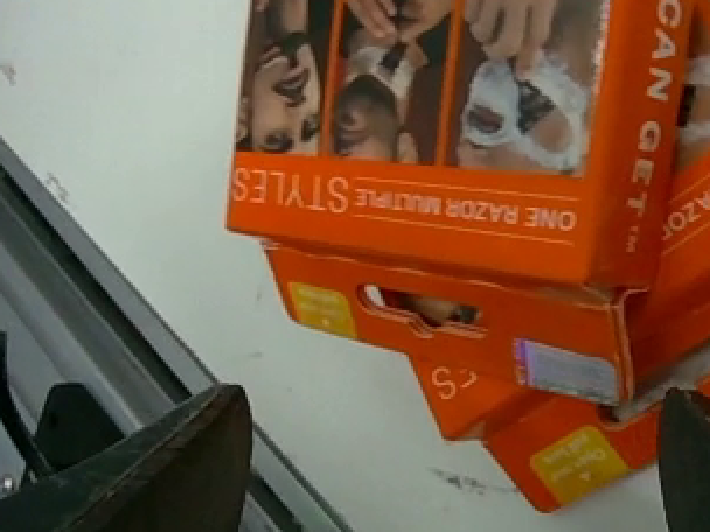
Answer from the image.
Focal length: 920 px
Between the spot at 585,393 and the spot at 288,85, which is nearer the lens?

the spot at 585,393

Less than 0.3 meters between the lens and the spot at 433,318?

yes

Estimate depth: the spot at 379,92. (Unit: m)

0.185 meters

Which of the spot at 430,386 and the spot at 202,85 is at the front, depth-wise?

the spot at 430,386

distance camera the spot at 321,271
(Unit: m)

0.217 meters

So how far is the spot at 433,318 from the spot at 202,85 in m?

0.151 meters

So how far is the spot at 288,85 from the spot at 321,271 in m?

0.043 meters

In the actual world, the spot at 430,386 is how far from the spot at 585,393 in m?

0.044 meters

